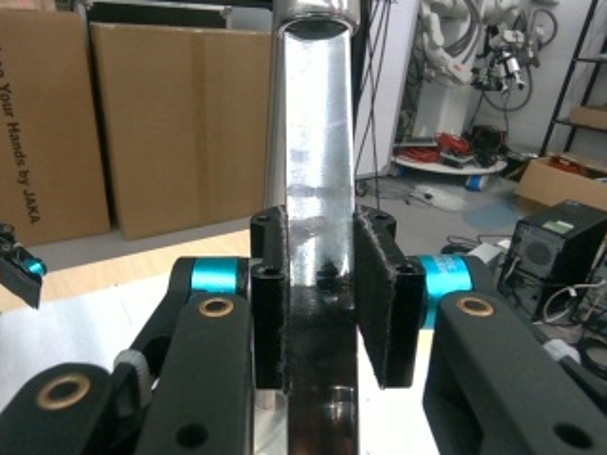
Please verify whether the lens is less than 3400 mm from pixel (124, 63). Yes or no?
Yes.
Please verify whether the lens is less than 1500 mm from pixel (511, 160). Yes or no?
No.
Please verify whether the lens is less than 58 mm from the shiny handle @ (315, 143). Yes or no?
No.
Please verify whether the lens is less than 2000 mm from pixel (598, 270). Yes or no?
Yes.
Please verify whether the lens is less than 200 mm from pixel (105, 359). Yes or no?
No.
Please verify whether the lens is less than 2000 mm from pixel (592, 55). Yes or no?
No.
